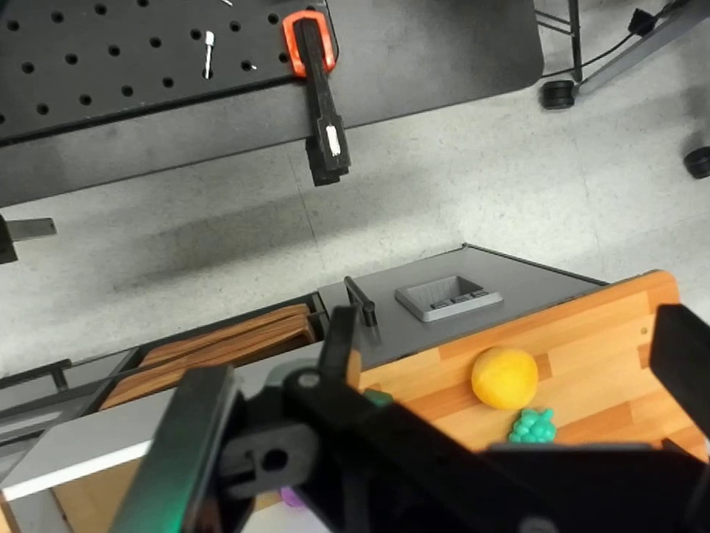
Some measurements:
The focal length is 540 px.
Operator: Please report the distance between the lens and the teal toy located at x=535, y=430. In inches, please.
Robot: Maybe 22.6 in.
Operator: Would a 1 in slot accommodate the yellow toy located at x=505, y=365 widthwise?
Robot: no
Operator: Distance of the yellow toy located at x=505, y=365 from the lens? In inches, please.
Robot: It's about 21.9 in away.
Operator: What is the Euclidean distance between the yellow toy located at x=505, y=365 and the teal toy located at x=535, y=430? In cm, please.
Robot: Just about 8.2 cm.
